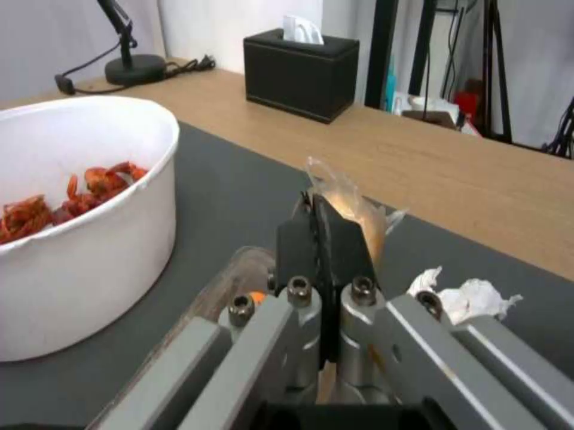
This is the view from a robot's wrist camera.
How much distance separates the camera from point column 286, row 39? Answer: 57.5 centimeters
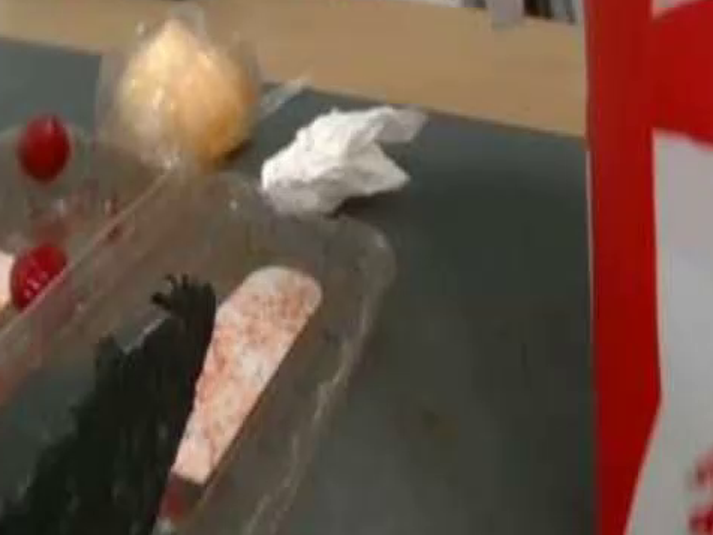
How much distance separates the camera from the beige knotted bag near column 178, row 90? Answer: 44.4 centimeters
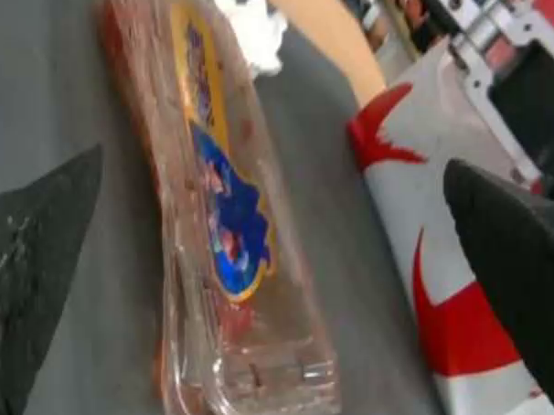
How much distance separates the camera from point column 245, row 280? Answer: 18.4 centimeters
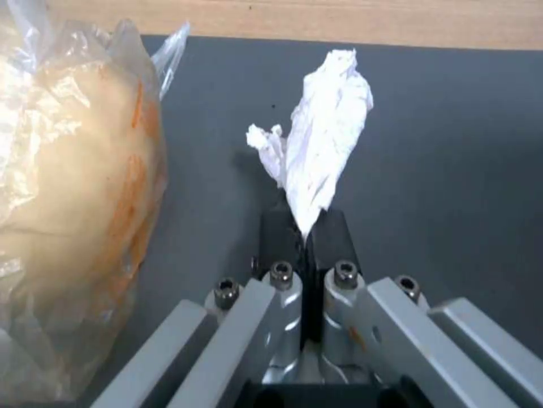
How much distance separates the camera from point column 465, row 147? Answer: 19.7 centimeters
